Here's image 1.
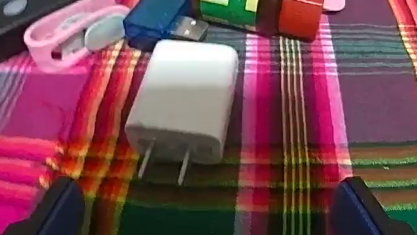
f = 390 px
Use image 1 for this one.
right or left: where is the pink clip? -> Left
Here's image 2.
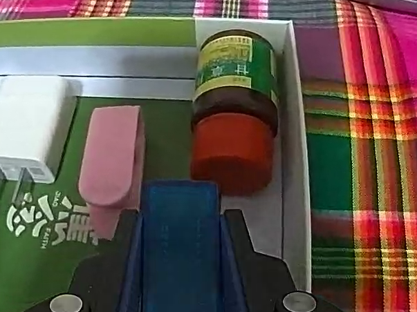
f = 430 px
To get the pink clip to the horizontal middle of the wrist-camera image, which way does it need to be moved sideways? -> Right
